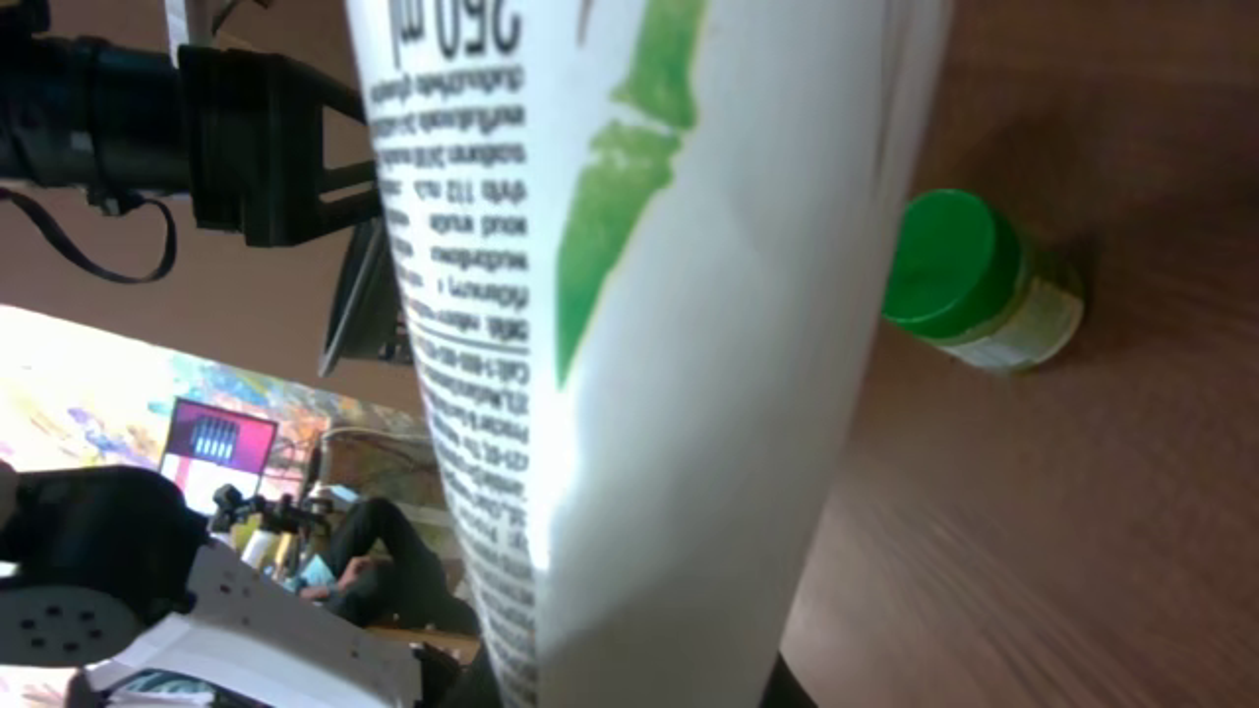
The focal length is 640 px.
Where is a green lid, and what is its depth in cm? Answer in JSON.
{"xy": [959, 252], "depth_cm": 27.9}
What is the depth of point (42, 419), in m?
2.071
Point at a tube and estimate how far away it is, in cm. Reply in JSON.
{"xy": [650, 150], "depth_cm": 5.1}
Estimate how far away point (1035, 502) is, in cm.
29.9
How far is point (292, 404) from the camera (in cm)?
248.9
